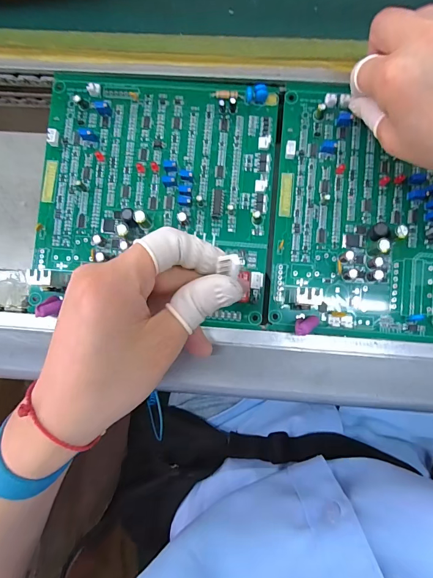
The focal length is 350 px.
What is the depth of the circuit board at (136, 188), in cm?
26.3
